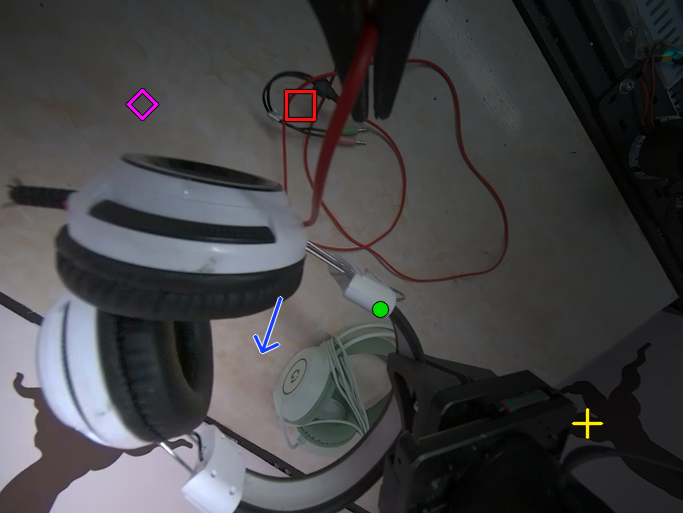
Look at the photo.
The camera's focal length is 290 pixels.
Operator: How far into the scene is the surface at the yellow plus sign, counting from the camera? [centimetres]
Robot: 45.9 centimetres
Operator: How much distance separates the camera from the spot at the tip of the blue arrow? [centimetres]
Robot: 47.2 centimetres
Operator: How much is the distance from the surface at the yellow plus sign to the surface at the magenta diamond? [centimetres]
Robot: 80.6 centimetres
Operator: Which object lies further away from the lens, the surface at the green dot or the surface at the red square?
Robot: the surface at the red square
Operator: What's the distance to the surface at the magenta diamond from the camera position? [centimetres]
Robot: 36.5 centimetres
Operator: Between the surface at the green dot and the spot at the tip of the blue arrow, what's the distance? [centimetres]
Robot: 35.8 centimetres
